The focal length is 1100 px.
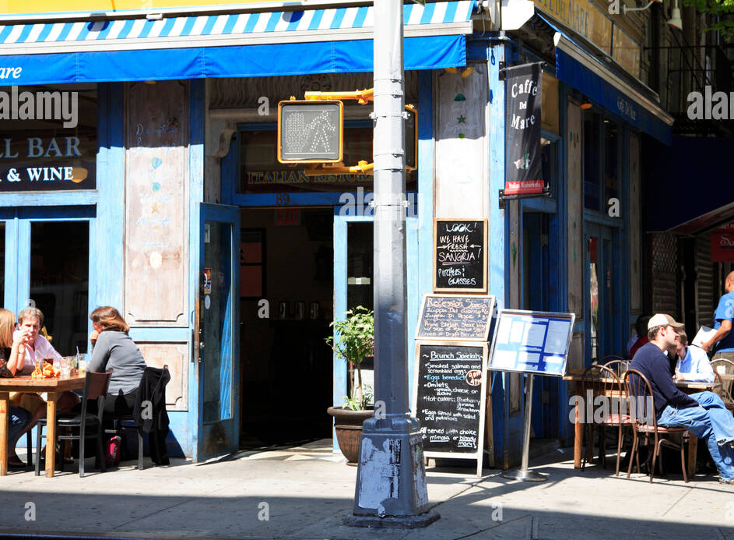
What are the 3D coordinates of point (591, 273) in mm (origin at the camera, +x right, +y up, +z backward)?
(2810, -39, -13797)

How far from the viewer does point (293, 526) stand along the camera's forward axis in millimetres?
7746

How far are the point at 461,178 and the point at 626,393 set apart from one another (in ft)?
8.51

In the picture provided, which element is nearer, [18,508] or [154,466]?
[18,508]

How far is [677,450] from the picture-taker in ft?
34.1

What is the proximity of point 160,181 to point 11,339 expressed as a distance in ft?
7.00

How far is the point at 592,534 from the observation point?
25.0 ft

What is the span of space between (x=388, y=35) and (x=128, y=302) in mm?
4567

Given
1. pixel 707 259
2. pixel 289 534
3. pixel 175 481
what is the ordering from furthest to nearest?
1. pixel 707 259
2. pixel 175 481
3. pixel 289 534

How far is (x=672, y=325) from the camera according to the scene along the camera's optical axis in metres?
10.3

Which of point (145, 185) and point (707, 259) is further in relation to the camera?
point (707, 259)

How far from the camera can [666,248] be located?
18230 mm

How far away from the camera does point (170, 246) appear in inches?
440

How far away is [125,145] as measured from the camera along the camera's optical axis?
1138 centimetres

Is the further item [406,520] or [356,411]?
[356,411]

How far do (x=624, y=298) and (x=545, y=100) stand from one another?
4.33 meters

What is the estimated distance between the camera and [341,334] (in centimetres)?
1079

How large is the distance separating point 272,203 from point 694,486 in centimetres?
502

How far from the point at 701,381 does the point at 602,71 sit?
3841mm

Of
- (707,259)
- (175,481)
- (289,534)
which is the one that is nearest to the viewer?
(289,534)

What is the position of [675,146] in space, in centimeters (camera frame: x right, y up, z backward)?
(469, 188, -1668)

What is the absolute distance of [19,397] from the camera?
10.2 metres

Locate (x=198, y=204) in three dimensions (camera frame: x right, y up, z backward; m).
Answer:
(-1.69, 0.66, -11.06)
